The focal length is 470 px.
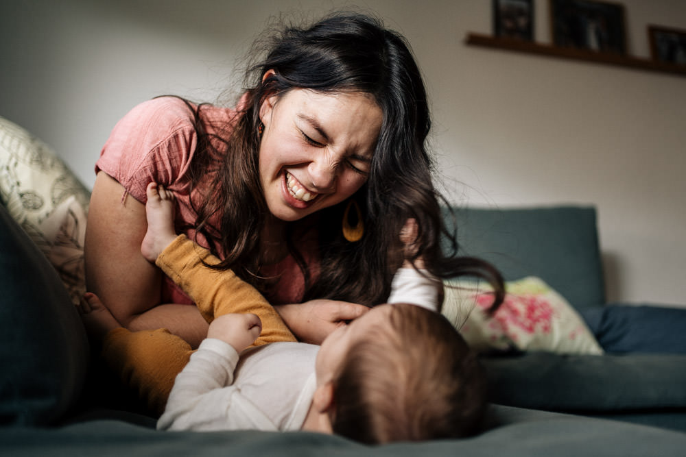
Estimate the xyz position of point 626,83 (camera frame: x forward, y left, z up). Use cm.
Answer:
(257, -154, 79)

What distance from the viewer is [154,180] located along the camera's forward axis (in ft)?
2.69

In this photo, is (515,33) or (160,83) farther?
(515,33)

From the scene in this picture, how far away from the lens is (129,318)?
83cm

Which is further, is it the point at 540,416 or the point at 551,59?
the point at 551,59

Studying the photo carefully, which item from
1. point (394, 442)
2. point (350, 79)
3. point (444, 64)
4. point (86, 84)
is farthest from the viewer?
point (444, 64)

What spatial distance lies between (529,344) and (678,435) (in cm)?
101

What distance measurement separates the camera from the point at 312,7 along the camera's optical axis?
184 cm

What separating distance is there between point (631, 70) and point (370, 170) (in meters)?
2.44

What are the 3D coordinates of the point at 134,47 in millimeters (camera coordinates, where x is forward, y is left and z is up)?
(1598, 703, 611)

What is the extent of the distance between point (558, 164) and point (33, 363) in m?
2.45

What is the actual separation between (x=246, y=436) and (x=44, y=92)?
1406 millimetres

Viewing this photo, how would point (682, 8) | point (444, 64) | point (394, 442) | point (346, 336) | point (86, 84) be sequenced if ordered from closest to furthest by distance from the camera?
1. point (394, 442)
2. point (346, 336)
3. point (86, 84)
4. point (444, 64)
5. point (682, 8)

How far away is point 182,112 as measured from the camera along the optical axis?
87 centimetres

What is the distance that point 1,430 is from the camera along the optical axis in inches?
16.1

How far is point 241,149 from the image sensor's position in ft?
2.77

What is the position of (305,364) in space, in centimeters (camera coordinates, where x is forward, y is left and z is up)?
(61, 5, -17)

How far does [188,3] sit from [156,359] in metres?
1.48

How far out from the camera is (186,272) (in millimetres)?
762

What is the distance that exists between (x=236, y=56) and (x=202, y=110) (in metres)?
0.86

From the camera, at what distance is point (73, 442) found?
407 millimetres

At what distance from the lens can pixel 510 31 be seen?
233 cm

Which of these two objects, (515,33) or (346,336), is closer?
(346,336)
